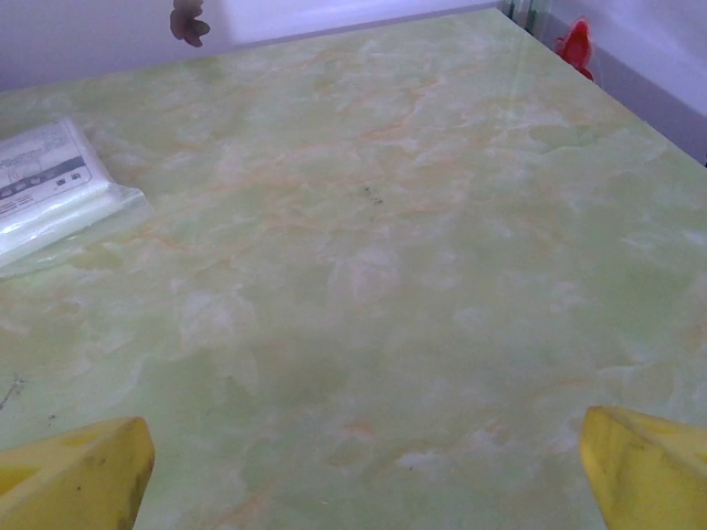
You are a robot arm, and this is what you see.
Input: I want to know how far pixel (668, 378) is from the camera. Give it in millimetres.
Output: 163 millimetres
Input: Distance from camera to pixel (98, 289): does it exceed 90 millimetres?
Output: yes
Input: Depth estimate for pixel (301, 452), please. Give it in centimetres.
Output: 15.3 centimetres
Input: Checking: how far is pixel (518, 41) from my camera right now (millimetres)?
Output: 360 millimetres
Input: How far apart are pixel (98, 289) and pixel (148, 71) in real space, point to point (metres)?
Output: 0.239 metres
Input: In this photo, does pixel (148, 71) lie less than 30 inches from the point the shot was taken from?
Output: yes
